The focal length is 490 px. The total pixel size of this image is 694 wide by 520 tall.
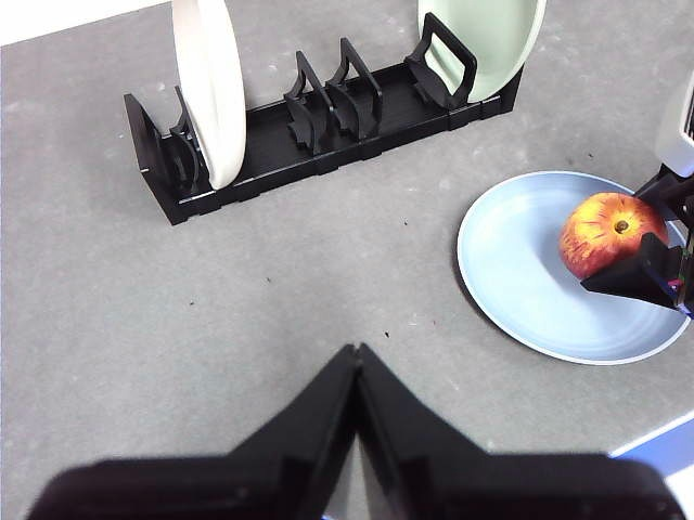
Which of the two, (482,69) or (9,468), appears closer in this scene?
(9,468)

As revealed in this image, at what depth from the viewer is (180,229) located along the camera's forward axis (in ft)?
1.644

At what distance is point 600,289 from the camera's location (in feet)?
1.254

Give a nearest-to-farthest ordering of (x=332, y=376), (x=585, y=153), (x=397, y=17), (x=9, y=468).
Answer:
(x=332, y=376)
(x=9, y=468)
(x=585, y=153)
(x=397, y=17)

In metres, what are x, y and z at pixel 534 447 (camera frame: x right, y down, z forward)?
(0.134, 0.140, 0.370)

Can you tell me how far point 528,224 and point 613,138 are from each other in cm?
16.0

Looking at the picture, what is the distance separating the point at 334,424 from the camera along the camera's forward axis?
8.9cm

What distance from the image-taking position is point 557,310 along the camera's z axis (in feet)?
1.390

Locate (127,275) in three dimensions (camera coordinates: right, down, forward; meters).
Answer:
(-0.218, 0.015, 0.475)

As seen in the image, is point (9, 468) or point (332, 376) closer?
point (332, 376)

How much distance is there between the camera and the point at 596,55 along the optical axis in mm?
608

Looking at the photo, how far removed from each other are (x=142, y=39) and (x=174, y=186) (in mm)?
328

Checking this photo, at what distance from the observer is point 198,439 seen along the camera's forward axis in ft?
1.271

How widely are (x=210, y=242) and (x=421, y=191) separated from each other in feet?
0.722

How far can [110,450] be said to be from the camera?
387 mm

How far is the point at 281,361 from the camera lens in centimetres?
41.9

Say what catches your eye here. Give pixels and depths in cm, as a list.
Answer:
- black plate rack (326,135): 53.9 cm
- pale green plate (488,39): 52.9 cm

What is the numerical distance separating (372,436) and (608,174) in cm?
50.0
